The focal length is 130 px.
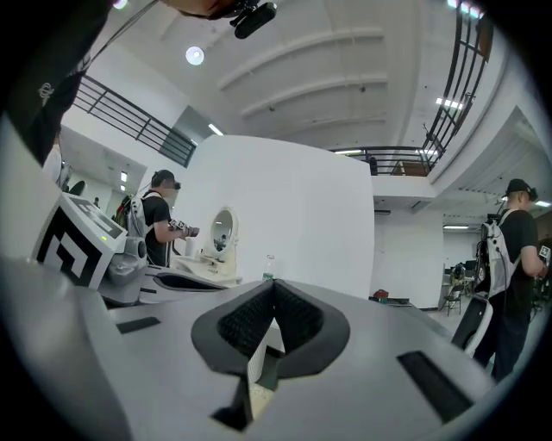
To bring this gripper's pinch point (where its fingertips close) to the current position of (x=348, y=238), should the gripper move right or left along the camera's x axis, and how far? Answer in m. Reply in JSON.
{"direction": "right", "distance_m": 0.594}

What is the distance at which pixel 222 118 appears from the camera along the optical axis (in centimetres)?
411.2

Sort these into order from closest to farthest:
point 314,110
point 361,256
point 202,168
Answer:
1. point 361,256
2. point 202,168
3. point 314,110

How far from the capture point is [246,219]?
152.4 cm

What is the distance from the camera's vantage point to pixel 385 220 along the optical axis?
9.921 ft

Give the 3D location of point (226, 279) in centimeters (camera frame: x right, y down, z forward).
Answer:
(-49.5, 59.7, 117.2)

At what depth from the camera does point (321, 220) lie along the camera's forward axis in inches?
44.08

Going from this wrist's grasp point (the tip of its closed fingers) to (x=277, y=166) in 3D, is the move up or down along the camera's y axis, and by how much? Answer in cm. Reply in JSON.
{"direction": "up", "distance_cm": 69.8}

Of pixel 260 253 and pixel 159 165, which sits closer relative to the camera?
pixel 260 253

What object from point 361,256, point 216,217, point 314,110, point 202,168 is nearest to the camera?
point 361,256

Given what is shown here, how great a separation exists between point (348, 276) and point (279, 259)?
62.1 centimetres

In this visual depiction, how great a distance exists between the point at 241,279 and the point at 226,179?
4.865 feet

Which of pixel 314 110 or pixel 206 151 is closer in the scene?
pixel 206 151

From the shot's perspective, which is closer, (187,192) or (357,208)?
(357,208)

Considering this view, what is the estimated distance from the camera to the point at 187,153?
3.101 meters

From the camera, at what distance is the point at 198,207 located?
209.9 centimetres

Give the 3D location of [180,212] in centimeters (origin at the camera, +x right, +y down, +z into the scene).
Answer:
(-204.6, -15.2, 240.8)

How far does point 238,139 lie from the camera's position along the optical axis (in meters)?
2.145

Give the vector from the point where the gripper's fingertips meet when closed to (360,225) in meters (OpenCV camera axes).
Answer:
(0.704, -0.005, 0.854)

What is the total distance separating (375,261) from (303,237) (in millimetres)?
3168

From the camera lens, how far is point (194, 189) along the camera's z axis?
236.6cm

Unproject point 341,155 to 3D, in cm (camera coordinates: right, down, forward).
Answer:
(67.8, -66.3, 118.1)

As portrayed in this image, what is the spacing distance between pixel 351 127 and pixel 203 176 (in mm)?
5385

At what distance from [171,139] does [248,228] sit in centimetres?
369.4

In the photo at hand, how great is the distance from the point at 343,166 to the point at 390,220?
3.149 meters

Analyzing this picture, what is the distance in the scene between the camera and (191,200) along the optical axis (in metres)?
2.292

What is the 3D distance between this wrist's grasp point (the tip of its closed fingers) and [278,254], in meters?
1.153
